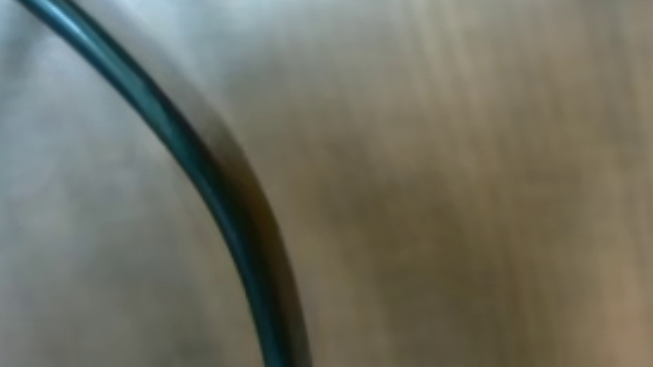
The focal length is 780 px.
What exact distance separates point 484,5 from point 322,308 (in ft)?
0.137

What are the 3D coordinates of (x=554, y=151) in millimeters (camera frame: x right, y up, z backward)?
(29, 4, -96)

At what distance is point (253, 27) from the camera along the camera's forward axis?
3.67 inches

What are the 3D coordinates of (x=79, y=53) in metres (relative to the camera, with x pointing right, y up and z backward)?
(-0.026, 0.014, -0.092)

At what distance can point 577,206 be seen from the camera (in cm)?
9.7

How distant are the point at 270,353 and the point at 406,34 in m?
0.042

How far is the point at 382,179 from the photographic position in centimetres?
9.6

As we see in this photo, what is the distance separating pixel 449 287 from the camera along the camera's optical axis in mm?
98

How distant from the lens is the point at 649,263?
99mm

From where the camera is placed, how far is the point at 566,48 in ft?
0.311

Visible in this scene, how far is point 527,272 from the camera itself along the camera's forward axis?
98 mm

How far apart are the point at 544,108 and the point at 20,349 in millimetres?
69

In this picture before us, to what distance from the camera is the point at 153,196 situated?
3.75 inches

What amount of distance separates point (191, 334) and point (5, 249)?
0.022 metres

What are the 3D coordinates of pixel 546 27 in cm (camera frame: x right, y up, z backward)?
(2.7, 1.9, -9.4)

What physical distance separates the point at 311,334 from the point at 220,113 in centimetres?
2.9

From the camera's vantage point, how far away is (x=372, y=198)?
9.6 centimetres

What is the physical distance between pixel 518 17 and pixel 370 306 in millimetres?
40
